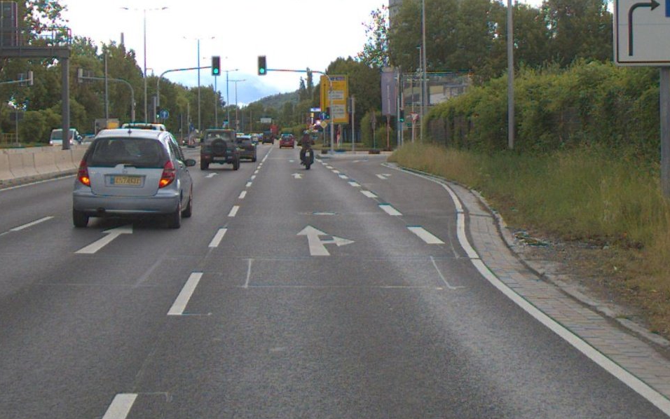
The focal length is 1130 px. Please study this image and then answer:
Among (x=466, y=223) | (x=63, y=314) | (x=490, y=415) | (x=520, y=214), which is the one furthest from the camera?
(x=520, y=214)

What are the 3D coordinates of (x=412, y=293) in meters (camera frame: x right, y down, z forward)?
(0.76, 0.79, 11.28)

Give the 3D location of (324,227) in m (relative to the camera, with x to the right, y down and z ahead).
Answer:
(-0.17, 0.29, 19.33)

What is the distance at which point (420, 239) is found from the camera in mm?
17114

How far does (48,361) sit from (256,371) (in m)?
1.47

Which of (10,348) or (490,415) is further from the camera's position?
(10,348)

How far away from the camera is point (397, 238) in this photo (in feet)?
56.2

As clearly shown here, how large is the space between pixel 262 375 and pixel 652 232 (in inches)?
382

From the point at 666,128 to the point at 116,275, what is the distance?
14688mm

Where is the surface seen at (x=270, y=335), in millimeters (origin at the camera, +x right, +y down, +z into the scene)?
(-502, 925, 8852)

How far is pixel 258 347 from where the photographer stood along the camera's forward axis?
836 centimetres

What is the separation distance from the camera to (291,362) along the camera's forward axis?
25.6ft

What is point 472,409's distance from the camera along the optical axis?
6.40 meters

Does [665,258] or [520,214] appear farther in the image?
[520,214]

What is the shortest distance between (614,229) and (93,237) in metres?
7.83

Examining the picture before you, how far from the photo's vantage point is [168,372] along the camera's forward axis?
7419 millimetres

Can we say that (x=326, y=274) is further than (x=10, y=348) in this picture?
Yes

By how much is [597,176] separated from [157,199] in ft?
34.1

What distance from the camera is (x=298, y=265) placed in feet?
44.7

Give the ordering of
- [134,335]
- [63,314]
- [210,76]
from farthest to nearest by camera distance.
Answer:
[210,76] > [63,314] > [134,335]

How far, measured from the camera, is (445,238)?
17.2 metres

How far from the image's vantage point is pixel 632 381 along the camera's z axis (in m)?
7.17

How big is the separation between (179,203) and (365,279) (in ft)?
21.9
